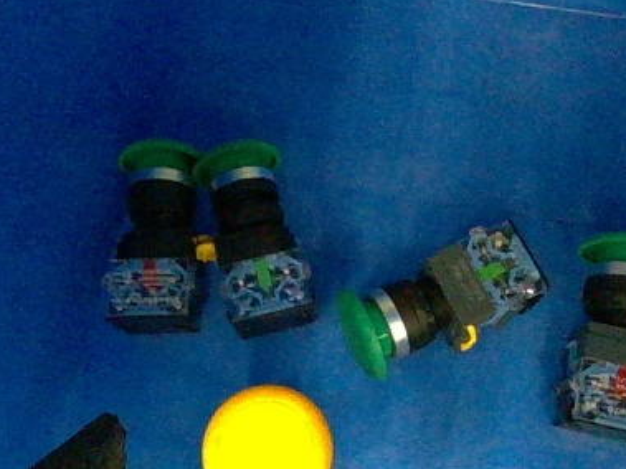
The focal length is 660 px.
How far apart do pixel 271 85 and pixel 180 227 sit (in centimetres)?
10.1

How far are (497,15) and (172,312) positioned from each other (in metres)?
0.228

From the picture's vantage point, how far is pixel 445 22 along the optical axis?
13.74 inches

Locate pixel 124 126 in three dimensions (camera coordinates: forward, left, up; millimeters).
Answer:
(298, 83, 47)

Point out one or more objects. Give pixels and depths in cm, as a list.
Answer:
- yellow button (268, 453): 18.6 cm

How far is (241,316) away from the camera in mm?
252

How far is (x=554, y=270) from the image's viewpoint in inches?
11.29

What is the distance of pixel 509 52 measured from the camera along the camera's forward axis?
1.115 feet

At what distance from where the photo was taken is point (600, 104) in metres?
0.326

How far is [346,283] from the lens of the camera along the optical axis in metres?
0.286

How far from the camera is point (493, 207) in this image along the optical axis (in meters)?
0.302

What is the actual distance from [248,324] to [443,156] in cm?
12.8

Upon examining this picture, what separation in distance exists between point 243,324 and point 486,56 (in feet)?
0.619

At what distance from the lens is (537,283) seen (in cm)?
25.3

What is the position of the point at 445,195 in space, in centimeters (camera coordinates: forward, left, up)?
(30.6, -6.1, 1.8)
